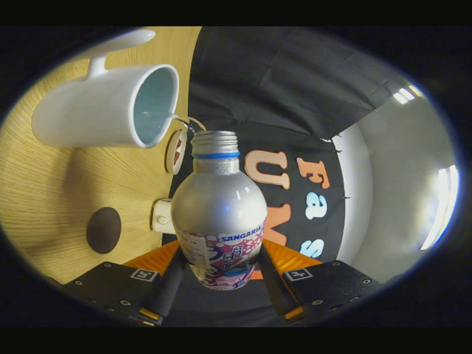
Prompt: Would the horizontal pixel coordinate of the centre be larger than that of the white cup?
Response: yes

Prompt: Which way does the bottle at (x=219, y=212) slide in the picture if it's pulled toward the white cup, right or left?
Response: left

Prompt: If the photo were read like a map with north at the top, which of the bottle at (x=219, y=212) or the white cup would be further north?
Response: the white cup

